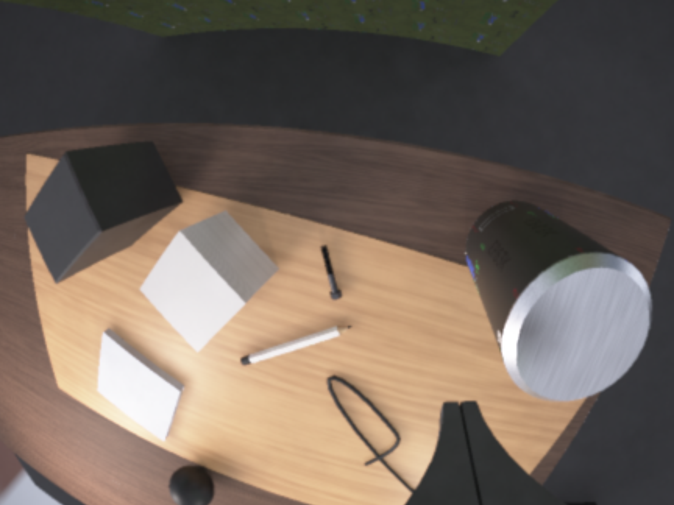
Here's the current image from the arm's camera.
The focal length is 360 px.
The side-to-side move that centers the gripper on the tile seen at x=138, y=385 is 27.9 centimeters to the left.
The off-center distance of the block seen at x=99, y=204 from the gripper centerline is 18.8 centimeters to the left.
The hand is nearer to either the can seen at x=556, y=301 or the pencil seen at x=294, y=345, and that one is the can.
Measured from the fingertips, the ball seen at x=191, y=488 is 36.5 centimeters away.
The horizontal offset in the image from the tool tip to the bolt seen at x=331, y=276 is 6.0 centimeters to the left.
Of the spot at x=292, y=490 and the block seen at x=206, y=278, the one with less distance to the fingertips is the block seen at x=206, y=278.
